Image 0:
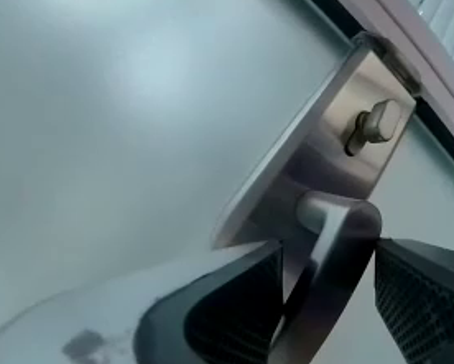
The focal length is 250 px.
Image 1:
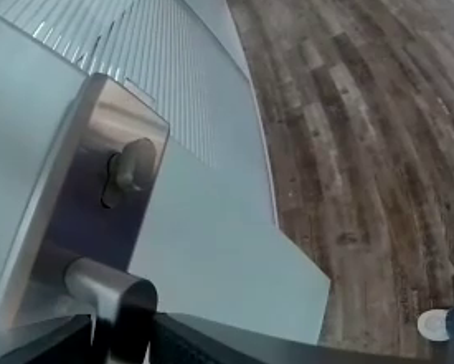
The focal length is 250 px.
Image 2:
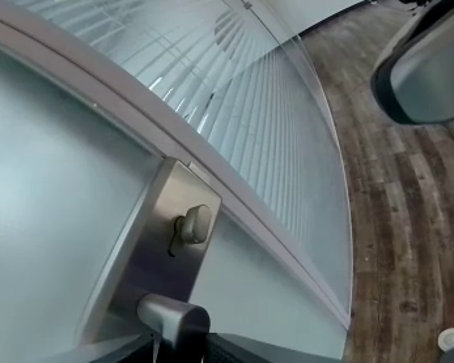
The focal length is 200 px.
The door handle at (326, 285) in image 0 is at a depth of 0.091m.
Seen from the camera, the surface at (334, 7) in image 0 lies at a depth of 0.131m.
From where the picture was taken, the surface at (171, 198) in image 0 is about 0.141m away.
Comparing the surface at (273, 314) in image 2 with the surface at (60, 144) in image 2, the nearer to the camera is the surface at (60, 144) in image 2.
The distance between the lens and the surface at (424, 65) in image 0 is 0.132m.
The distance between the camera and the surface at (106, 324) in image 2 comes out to 0.085m.
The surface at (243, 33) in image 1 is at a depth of 1.788m.
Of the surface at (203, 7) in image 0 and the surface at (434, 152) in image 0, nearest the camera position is the surface at (203, 7) in image 0.
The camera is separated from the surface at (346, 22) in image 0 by 0.134m.
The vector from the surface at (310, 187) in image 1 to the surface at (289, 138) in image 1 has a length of 0.276m.
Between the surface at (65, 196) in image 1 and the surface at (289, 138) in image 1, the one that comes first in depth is the surface at (65, 196) in image 1.
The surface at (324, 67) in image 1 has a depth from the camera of 1.330m.
